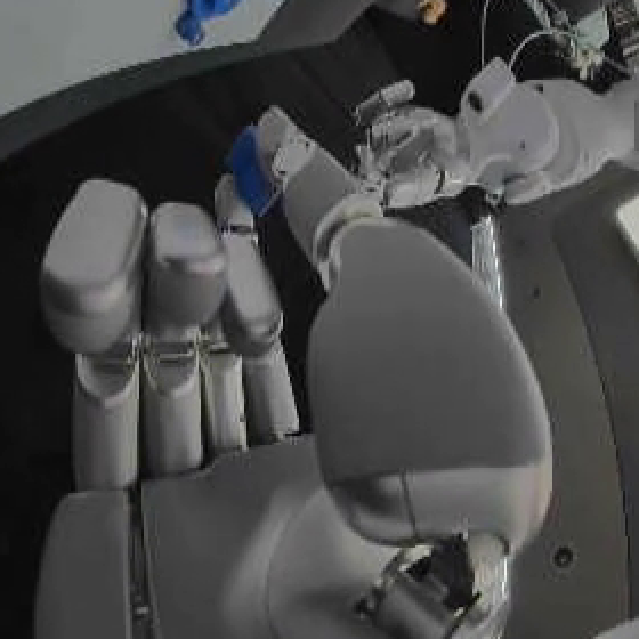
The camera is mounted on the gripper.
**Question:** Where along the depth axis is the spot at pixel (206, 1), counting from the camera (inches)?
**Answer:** 6.7 in

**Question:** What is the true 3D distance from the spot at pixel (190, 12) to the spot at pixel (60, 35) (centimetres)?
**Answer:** 11.2 cm

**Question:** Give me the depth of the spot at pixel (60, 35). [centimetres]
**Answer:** 10.4 cm

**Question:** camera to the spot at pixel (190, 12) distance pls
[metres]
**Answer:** 0.179 m

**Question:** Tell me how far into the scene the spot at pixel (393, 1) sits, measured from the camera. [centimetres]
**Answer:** 104.1 cm

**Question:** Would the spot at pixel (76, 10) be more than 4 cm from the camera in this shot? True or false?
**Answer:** true

